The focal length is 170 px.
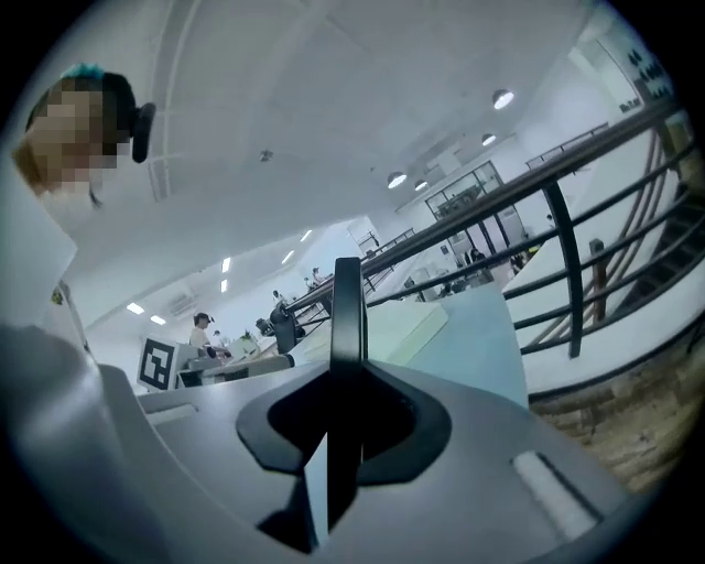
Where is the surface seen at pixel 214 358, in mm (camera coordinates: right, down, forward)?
(-187, 110, 175)

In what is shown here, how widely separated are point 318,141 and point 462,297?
315.2cm

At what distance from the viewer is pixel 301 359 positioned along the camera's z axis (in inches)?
32.26

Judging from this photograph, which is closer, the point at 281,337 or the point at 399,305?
the point at 399,305

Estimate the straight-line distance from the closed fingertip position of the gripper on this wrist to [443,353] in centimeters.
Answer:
36.9

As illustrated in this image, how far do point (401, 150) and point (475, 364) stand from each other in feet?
16.777

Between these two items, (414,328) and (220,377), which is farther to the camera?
(414,328)

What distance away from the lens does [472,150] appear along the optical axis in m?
3.718

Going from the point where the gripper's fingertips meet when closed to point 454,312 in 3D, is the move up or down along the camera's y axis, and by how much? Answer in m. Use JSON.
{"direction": "down", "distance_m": 0.056}

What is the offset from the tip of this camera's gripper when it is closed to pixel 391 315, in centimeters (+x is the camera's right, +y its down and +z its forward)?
(15.6, 8.4, 48.2)

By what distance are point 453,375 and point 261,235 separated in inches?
123.36

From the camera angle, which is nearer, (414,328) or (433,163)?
(414,328)

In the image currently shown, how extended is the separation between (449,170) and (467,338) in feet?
20.412

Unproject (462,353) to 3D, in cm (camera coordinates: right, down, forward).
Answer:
(25.6, 17.2, 32.0)

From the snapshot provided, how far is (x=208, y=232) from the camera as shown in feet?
6.305

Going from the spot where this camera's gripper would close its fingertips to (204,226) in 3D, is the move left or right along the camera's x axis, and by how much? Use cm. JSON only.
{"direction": "left", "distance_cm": 207.0}

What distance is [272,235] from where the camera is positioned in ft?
9.362

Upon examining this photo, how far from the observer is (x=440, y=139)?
375.4 cm

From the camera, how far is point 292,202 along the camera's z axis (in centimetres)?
284.7

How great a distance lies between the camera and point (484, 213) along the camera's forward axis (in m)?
0.477

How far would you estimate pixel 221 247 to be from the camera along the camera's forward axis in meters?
2.178

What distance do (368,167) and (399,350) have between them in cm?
443.5

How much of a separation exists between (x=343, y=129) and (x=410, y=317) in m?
3.384

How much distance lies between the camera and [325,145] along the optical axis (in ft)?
8.158

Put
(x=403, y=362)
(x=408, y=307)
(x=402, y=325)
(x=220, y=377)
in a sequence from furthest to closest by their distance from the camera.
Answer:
(x=408, y=307)
(x=402, y=325)
(x=403, y=362)
(x=220, y=377)

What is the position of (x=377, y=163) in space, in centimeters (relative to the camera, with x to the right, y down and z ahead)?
(67.9, -295.5, 373.6)

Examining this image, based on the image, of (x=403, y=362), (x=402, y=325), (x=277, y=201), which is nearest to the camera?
(x=403, y=362)
